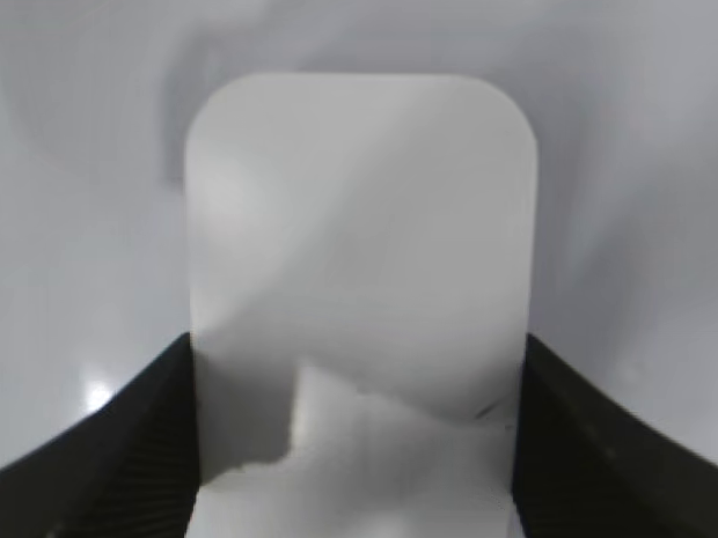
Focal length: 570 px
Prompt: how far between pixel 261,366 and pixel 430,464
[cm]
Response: 3.6

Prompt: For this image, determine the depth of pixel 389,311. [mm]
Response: 100

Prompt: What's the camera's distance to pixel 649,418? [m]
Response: 0.145

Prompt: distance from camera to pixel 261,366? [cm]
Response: 10.3

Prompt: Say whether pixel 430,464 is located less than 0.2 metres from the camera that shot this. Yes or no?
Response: yes

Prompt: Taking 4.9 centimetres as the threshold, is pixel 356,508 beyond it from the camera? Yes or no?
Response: yes

